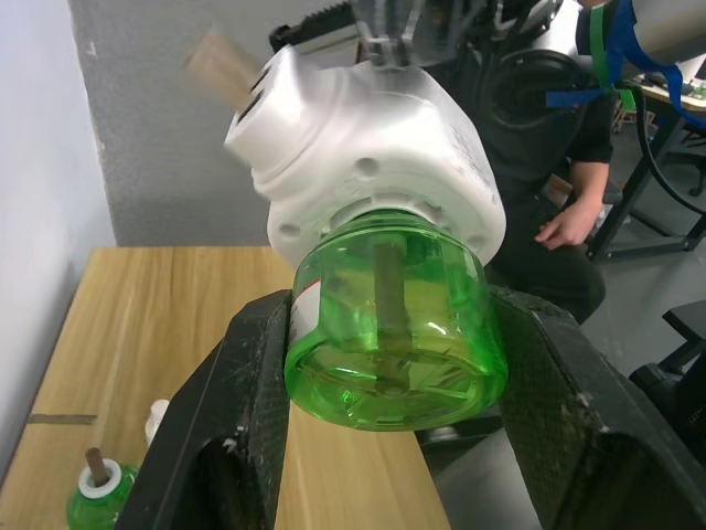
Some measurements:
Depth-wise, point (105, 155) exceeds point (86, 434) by 32 centimetres.
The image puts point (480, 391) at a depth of 8 centimetres.
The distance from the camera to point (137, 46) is 57 centimetres.
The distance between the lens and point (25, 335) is 36 centimetres.
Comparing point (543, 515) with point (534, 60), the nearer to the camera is point (543, 515).
